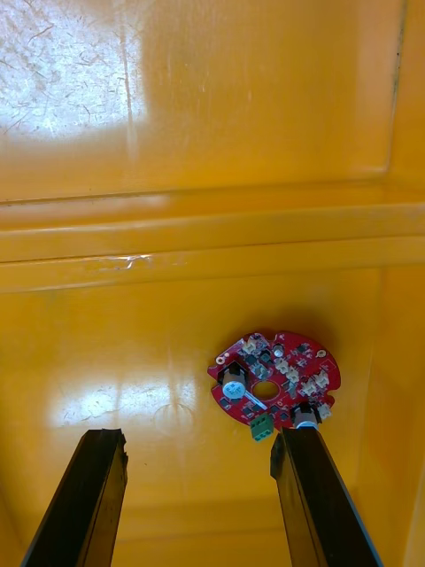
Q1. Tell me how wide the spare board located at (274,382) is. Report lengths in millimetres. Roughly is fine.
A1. 17

